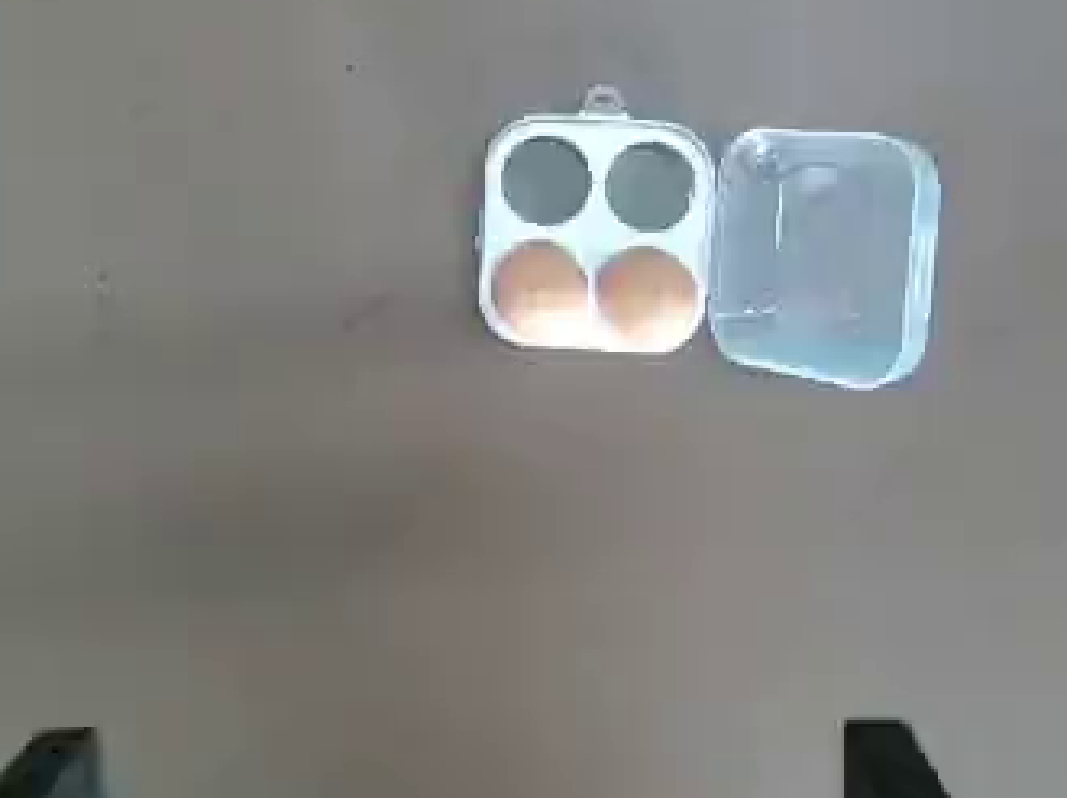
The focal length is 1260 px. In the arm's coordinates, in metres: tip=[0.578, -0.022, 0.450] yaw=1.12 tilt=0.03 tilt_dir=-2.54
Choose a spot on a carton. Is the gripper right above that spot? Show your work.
Carton: at (703, 243)
Spot straight below the gripper: (560, 327)
Offset right in the picture ≈ 0.063 m
Offset up in the picture ≈ 0.035 m
Picture right, in the arm's axes = (cos(yaw), sin(yaw)) = (cos(1.12), sin(1.12)) = (0.436, 0.900)
Picture up, in the arm's axes = (-sin(yaw), cos(yaw)) = (-0.900, 0.436)
Move = offset right × picture right + offset up × picture up = 0.063 × (0.436, 0.900) + 0.035 × (-0.900, 0.436) = (-0.004, 0.072) m
Target = tip + move = (0.578, -0.022) + (-0.004, 0.072) = (0.574, 0.050) m
Distance to move = √((-0.004)² + 0.072²) = 0.072 m
Lined up (within 0.02 m)? 0.072 ≥ 0.02, so no
